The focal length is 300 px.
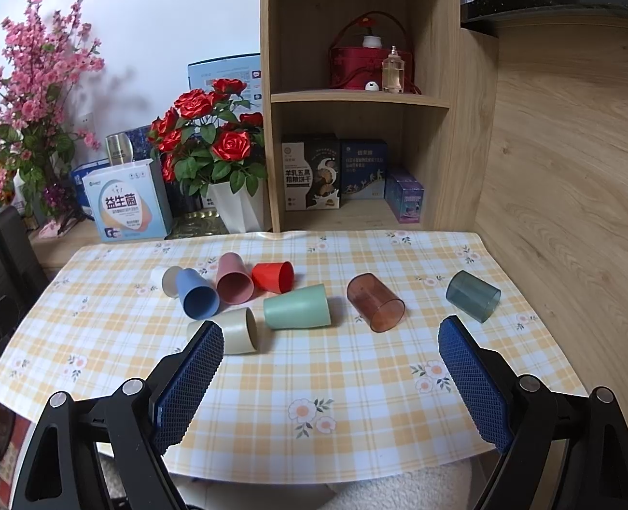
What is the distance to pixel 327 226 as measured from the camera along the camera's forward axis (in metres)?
0.868

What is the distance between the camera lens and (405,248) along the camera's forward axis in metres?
0.714

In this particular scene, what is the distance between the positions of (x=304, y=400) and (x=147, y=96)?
3.570 ft

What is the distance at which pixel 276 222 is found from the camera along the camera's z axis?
738 millimetres

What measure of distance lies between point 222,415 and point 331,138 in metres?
0.781

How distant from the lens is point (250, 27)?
0.751 m

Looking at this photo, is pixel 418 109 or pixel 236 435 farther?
pixel 418 109

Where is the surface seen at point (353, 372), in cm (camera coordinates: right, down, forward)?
(5.8, 18.0, 43.0)

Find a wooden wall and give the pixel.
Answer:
(599, 215)

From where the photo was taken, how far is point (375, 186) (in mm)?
993

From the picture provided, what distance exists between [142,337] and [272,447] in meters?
0.325

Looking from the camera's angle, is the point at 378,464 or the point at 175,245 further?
the point at 175,245

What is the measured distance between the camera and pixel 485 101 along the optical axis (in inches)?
22.30

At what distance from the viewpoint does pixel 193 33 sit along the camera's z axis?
74.3 cm

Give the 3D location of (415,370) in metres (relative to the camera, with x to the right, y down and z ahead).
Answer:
(0.156, 0.181, 0.421)

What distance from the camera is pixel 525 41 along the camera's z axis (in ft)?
1.267

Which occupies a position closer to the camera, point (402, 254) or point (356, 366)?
point (356, 366)

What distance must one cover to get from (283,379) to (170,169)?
0.542m
